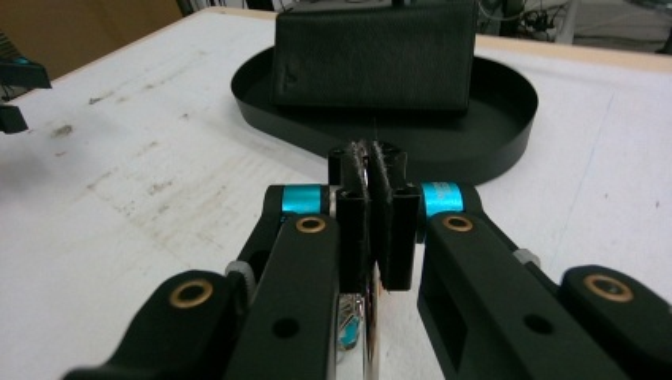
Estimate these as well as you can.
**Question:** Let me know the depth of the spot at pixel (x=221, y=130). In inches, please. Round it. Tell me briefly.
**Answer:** The spot at pixel (x=221, y=130) sits 14 inches from the camera.

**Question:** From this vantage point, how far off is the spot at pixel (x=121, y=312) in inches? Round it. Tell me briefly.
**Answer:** The spot at pixel (x=121, y=312) sits 8 inches from the camera.

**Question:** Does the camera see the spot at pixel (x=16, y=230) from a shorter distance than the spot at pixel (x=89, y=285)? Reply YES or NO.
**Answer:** NO

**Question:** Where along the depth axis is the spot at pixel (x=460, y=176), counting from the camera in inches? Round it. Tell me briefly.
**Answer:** The range from the camera to the spot at pixel (x=460, y=176) is 9 inches.

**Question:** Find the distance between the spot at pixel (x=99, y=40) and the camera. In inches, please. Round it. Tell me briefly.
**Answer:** Looking through the camera, the spot at pixel (x=99, y=40) is about 62 inches away.

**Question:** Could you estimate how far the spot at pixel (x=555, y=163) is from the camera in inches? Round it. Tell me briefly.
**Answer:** From the lens, the spot at pixel (x=555, y=163) is about 10 inches away.

